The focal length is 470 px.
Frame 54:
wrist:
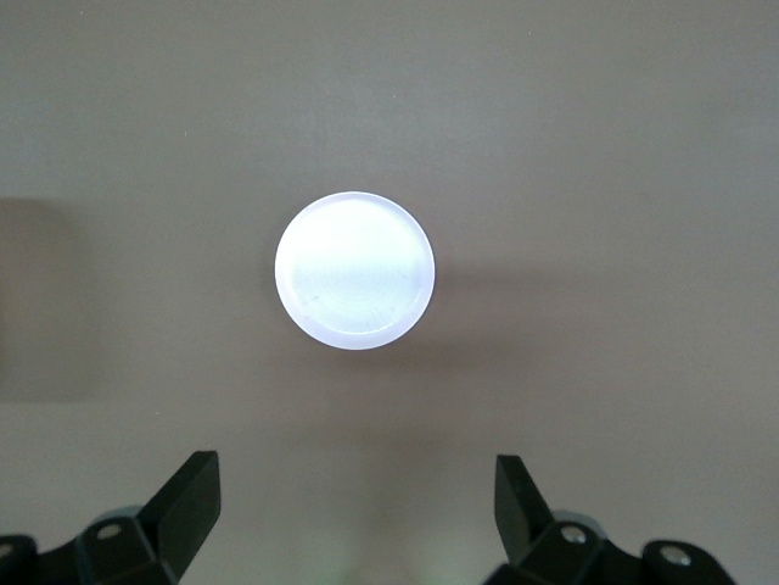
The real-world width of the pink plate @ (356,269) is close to 18.4 centimetres.
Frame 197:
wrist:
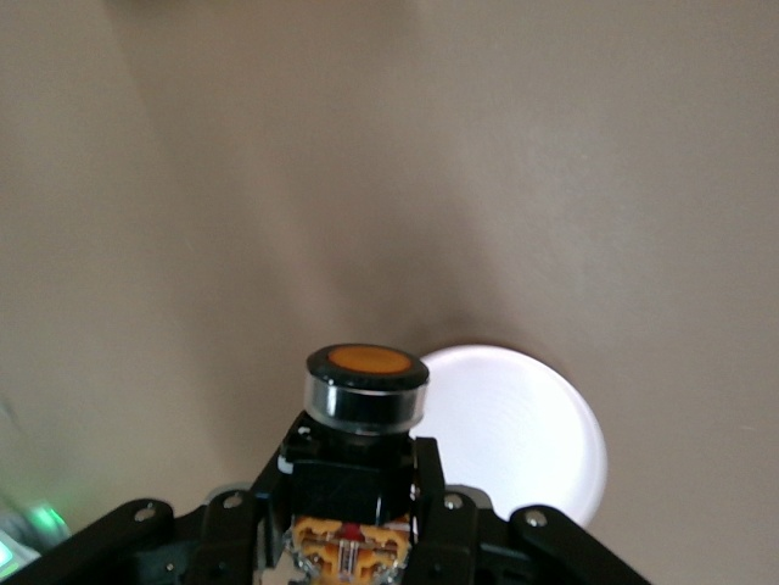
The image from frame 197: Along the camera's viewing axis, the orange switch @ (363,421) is 12.4 centimetres out.
